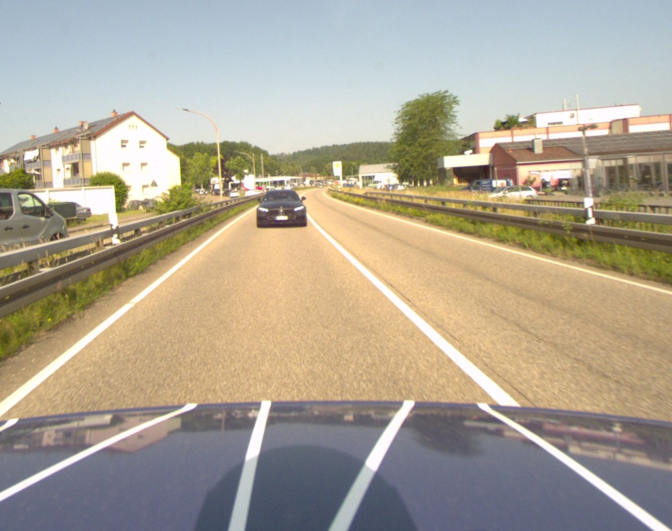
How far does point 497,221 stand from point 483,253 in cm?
226

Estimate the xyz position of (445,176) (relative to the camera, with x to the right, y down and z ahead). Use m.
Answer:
(14.40, -12.25, 59.66)

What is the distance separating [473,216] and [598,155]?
43.6 meters

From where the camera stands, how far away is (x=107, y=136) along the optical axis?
41.2 metres

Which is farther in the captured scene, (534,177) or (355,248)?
(534,177)

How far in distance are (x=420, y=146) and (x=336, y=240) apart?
2323 inches

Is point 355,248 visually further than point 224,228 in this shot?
No

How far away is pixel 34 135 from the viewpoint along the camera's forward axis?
57.2 meters

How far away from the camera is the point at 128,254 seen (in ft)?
23.1

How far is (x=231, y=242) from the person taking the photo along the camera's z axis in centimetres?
1258

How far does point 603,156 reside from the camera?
48961 millimetres

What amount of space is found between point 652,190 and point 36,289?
164ft

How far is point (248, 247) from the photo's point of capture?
451 inches

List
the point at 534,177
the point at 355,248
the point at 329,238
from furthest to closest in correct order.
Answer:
1. the point at 534,177
2. the point at 329,238
3. the point at 355,248

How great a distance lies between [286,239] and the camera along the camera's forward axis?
12892 mm

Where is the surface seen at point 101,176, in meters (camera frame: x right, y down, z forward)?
(-22.45, -8.18, 36.41)

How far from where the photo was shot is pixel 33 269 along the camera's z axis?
4.73m

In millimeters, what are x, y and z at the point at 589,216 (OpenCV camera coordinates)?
(4467, -954, 8498)

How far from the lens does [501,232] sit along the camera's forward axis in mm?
12140

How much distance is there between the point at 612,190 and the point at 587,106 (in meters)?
38.7

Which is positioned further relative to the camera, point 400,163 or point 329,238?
point 400,163

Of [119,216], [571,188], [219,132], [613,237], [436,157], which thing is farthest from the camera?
[436,157]

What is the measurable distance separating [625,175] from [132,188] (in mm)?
52885
